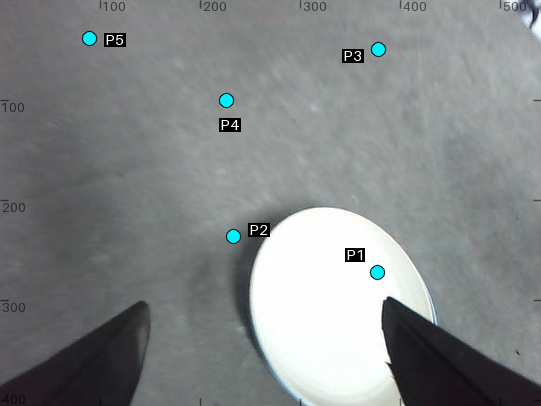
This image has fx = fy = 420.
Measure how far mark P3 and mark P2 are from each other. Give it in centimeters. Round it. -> around 41 centimeters
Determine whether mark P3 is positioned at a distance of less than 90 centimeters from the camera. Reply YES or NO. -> YES
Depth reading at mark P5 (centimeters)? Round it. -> around 51 centimeters
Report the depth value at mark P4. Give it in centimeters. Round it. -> around 53 centimeters
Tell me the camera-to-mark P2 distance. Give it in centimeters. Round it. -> around 44 centimeters
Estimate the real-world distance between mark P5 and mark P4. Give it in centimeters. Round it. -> around 18 centimeters
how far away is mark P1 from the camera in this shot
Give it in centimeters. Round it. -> around 47 centimeters
